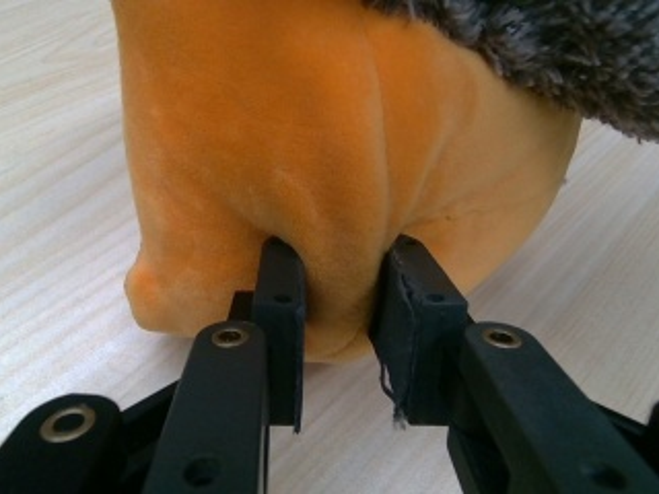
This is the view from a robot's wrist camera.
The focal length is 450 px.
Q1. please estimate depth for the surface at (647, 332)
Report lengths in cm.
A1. It's roughly 18.4 centimeters from the lens.

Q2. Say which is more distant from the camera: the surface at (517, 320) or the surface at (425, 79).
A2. The more distant is the surface at (517, 320).

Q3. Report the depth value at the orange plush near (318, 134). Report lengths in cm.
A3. Roughly 9.1 centimeters from the viewpoint.

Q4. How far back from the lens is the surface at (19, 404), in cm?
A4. Roughly 13.2 centimeters from the viewpoint.

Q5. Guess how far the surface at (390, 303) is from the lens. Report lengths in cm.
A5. 8.9 centimeters or so.

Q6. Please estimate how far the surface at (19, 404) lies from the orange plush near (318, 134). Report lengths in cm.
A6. Close to 12.5 centimeters.

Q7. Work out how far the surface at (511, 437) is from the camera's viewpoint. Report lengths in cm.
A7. The depth is 5.6 centimeters.

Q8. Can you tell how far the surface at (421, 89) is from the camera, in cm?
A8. Approximately 9.4 centimeters.

